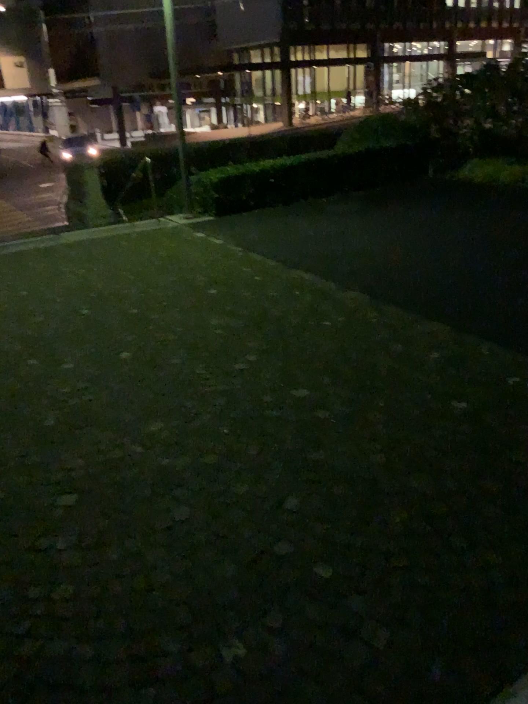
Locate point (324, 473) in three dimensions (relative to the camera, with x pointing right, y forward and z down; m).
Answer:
(0.31, 2.92, 0.64)

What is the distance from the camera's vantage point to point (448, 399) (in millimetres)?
3496

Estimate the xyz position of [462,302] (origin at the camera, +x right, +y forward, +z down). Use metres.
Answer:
(1.67, 4.91, -0.35)

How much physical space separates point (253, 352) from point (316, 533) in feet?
6.50

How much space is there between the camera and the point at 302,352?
427 centimetres

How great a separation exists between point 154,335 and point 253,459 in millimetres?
1989

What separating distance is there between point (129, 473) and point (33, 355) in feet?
6.48

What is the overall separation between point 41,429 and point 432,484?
2.25 metres

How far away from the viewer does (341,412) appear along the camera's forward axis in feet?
11.3

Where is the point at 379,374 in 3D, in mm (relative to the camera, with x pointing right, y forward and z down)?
(768, 3861, 196)

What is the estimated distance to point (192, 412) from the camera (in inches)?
142

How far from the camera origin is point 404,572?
7.51ft

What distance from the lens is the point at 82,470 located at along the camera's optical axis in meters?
3.08

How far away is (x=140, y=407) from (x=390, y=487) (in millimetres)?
1687

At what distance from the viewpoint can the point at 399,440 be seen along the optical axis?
3131 mm

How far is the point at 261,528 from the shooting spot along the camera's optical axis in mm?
2582

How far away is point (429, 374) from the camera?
3803 millimetres
